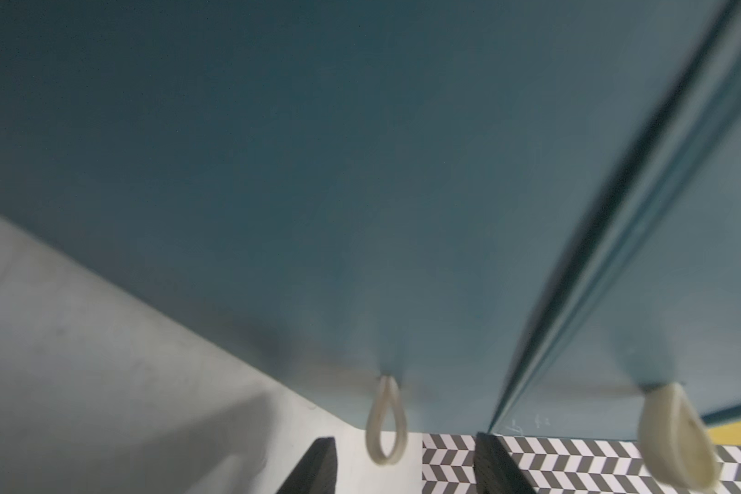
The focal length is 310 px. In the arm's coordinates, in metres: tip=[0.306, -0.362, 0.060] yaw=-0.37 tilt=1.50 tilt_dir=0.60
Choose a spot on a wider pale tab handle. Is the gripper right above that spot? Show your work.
Wider pale tab handle: at (675, 441)
Where the gripper would land: (376, 429)
Error right in the picture ≈ -0.007 m (measured in the arm's xy plane; from this camera angle, the point appears right of the landing spot)
Error up in the picture ≈ -0.003 m
Picture right, in the arm's axes = (cos(yaw), sin(yaw)) = (cos(-0.37), sin(-0.37)) = (0.932, -0.362)
Picture up, in the arm's axes = (-sin(yaw), cos(yaw)) = (0.362, 0.932)
Move = error right × picture right + error up × picture up = -0.007 × (0.932, -0.362) + (-0.003) × (0.362, 0.932) = (-0.008, 0.000) m
Goal = tip + move = (0.306, -0.362) + (-0.008, 0.000) = (0.298, -0.362) m
Distance to move = √((-0.008)² + 0.000²) = 0.008 m
Lined up (within 0.02 m)? 0.008 < 0.02, so yes
